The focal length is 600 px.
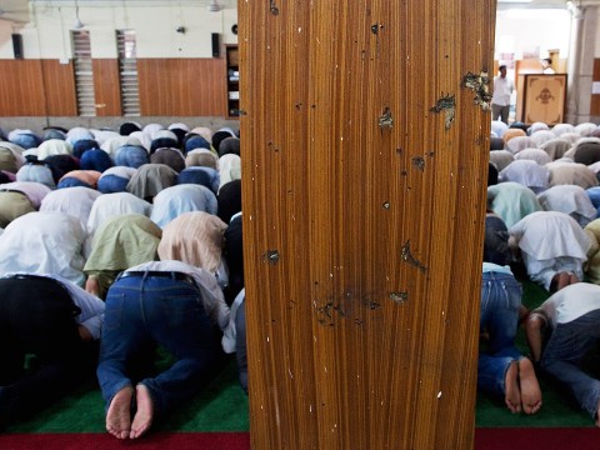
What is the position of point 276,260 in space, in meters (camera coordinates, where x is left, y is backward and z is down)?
(0.03, -0.91, 0.05)

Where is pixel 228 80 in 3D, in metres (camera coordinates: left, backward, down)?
(1.84, -15.52, -3.72)

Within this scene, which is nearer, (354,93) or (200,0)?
(354,93)

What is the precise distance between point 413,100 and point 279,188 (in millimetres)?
232

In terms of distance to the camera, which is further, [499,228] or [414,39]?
[499,228]

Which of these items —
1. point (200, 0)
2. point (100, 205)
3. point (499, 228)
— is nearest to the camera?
point (499, 228)

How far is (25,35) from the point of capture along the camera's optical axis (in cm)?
1546

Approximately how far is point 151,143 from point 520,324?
24.2 feet

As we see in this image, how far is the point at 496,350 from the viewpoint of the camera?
3.28 m

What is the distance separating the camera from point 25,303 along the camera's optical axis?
10.0ft

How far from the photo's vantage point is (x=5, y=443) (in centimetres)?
280

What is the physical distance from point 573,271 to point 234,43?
41.1ft

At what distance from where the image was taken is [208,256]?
429 centimetres

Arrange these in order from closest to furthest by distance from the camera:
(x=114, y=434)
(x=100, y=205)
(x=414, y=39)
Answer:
(x=414, y=39) < (x=114, y=434) < (x=100, y=205)

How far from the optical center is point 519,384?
292cm

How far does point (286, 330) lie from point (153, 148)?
9068mm

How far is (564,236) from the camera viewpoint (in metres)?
4.45

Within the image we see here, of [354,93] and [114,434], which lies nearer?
[354,93]

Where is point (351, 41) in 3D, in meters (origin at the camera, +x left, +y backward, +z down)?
(-0.07, -0.85, -0.26)

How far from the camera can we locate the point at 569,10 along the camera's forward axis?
13.9 m

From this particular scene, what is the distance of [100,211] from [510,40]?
15104 mm

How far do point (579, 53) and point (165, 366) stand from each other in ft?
44.6

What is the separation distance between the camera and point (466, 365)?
912 mm
